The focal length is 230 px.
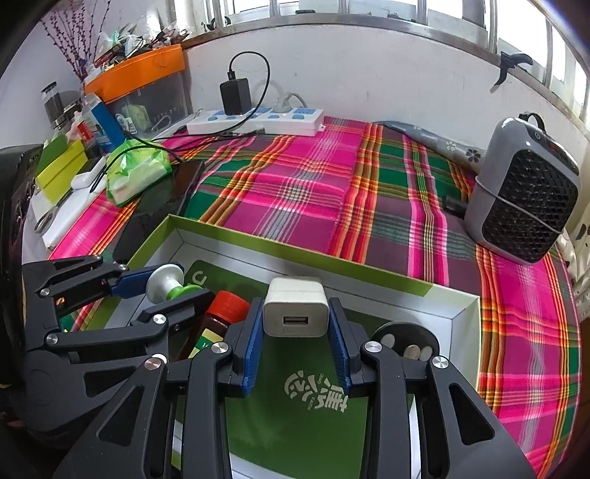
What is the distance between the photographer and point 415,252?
0.175 m

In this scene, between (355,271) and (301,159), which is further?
(301,159)

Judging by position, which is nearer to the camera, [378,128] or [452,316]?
[452,316]

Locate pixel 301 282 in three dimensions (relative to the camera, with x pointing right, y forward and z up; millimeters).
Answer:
(4, 131, -20)

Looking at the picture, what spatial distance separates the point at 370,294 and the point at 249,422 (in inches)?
4.46

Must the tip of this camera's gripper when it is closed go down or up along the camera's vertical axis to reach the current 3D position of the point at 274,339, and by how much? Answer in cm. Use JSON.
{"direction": "down", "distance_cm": 2.2}

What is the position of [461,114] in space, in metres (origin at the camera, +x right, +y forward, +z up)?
(0.303, 0.272, 0.239)

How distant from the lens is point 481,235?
157 mm

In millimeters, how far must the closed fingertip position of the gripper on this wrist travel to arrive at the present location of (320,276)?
31

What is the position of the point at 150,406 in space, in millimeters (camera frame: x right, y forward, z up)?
(-42, 45, -47)

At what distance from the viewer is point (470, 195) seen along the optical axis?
21.8 cm

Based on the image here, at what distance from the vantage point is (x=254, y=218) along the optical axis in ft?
0.682

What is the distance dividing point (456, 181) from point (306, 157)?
21.3cm

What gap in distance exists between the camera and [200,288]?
0.446 ft

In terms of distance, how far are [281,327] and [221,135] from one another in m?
0.354

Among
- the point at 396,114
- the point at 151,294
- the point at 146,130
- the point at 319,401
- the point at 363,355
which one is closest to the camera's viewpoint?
the point at 363,355

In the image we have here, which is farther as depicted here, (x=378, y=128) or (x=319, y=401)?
(x=378, y=128)

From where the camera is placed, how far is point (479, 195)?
0.147 meters

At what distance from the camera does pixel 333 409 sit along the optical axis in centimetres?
10.6

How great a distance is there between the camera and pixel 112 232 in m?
0.216

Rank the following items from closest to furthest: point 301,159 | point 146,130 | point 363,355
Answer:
point 363,355 → point 301,159 → point 146,130

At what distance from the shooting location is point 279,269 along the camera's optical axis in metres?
0.161

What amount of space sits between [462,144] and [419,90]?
0.425ft

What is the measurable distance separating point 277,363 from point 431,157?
34.1cm

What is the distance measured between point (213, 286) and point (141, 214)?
5.61 inches

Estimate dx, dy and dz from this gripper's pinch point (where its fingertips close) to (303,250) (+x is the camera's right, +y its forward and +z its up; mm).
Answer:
(5, 8, 35)

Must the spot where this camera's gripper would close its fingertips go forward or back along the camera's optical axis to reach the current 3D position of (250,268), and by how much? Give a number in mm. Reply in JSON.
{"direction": "forward", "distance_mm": 42}
